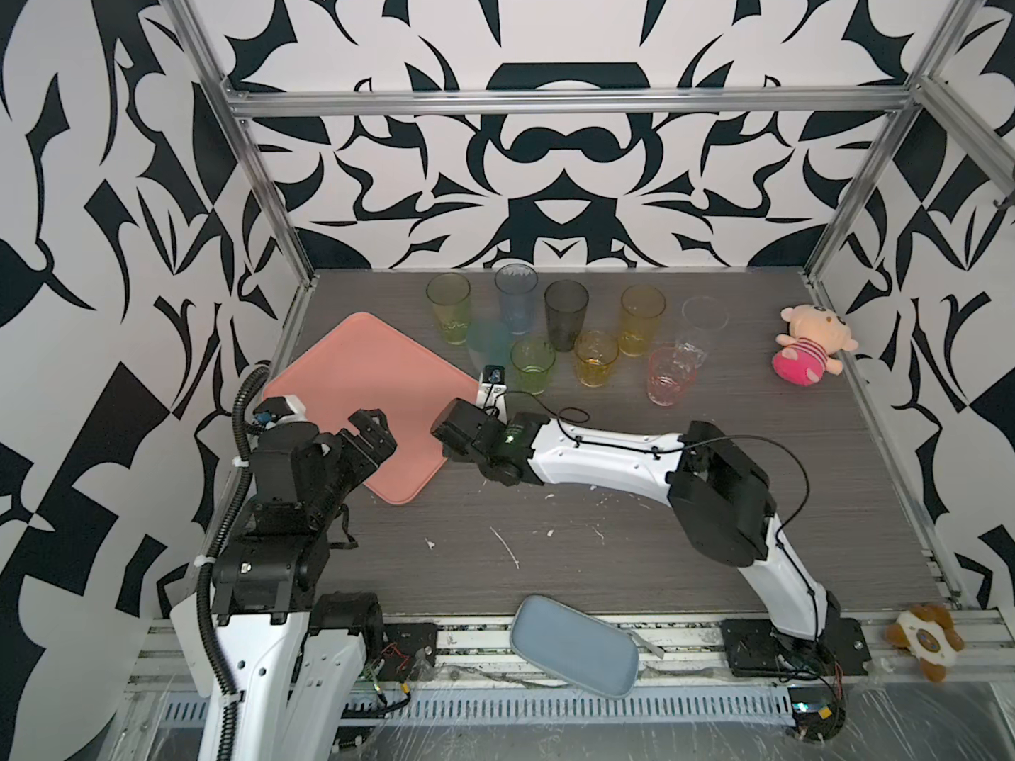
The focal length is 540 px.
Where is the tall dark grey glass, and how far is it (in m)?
(566, 301), 1.022 m
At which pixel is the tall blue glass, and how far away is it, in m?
(516, 283), 1.066 m
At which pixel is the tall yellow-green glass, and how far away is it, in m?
(448, 292), 1.015 m
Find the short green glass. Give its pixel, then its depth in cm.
(530, 358), 105.1 cm
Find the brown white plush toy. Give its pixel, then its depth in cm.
(923, 629), 74.8 cm
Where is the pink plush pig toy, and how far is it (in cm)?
(815, 339), 104.0 cm
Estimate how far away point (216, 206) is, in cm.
95.3
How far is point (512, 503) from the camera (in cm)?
89.3
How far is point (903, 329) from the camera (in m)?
0.995
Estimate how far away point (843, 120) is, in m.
1.012
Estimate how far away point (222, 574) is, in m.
0.467
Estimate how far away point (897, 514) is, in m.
0.894
